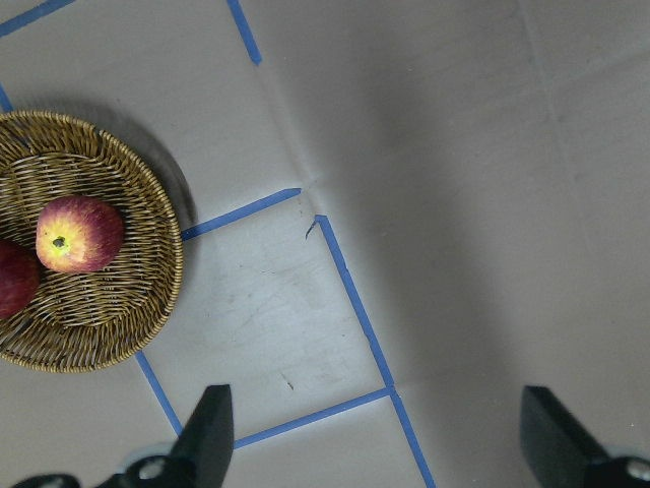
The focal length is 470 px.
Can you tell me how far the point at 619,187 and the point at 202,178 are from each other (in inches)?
15.94

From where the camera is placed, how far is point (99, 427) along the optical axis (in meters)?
0.520

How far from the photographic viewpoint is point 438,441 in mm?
520

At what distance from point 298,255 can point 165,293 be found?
0.137 metres

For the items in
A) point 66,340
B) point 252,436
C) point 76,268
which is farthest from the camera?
point 252,436

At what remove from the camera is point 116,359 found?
46.9 centimetres

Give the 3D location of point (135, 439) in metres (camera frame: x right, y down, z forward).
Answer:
(-0.216, 0.219, 0.523)

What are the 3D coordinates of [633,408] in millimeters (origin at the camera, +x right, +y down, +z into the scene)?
(331, 180, 509)

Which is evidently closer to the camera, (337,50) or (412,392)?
(337,50)

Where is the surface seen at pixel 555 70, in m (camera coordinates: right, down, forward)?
(0.208, -0.159, 0.432)

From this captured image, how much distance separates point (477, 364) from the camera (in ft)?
1.637

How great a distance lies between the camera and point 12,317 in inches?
19.04

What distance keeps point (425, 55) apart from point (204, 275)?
30.1 cm

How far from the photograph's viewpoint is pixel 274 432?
52.0cm

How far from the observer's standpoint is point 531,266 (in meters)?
0.474

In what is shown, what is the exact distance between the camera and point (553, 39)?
0.426 m

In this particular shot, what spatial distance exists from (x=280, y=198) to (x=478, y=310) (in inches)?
9.17

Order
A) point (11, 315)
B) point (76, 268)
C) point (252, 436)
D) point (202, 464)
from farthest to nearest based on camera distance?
point (252, 436), point (11, 315), point (76, 268), point (202, 464)

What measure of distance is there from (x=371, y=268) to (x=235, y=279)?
0.139 m

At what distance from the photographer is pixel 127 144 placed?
0.451 m

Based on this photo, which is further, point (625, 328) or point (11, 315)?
point (625, 328)

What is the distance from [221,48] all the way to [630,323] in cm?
49.1

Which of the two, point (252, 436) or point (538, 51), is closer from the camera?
point (538, 51)
